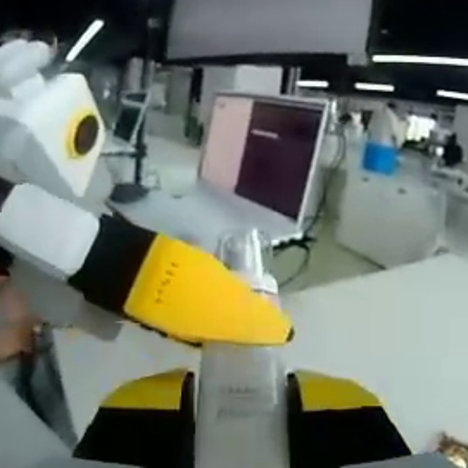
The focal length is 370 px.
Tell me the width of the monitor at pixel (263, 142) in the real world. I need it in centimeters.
22.0 centimeters wide.
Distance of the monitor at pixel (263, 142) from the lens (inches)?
It's roughly 28.9 inches from the lens.
